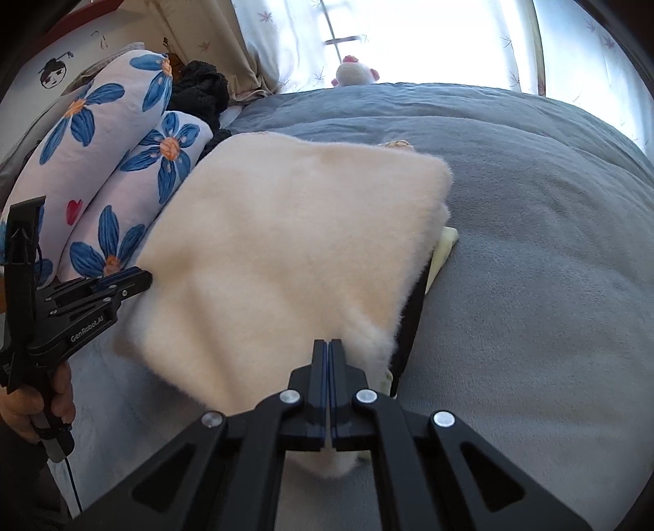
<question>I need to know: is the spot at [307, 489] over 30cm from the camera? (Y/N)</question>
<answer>N</answer>
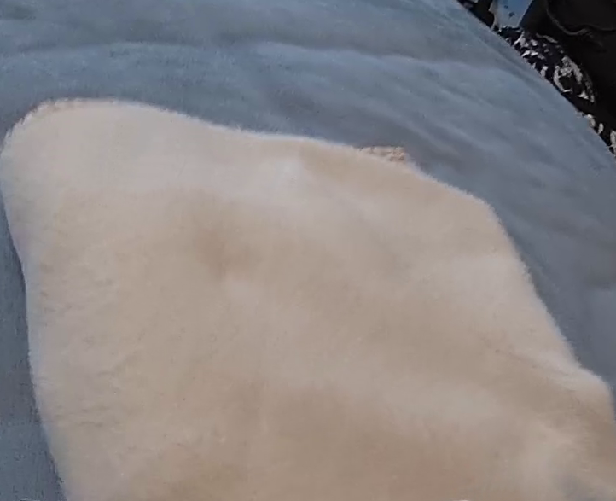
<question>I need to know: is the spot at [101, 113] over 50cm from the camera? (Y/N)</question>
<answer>N</answer>
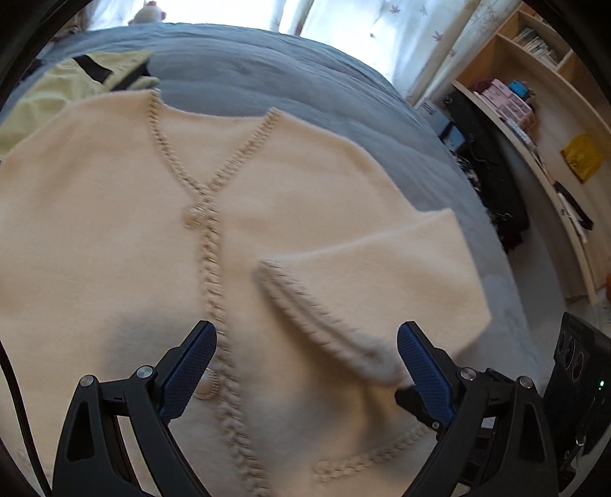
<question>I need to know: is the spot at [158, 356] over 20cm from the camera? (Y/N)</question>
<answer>N</answer>
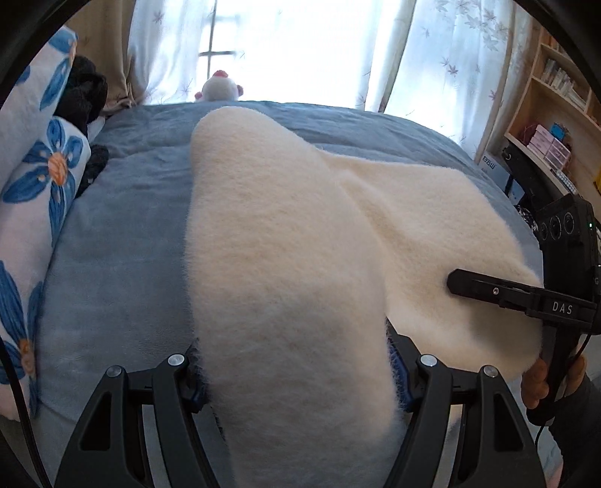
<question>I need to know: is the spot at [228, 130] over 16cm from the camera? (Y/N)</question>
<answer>N</answer>
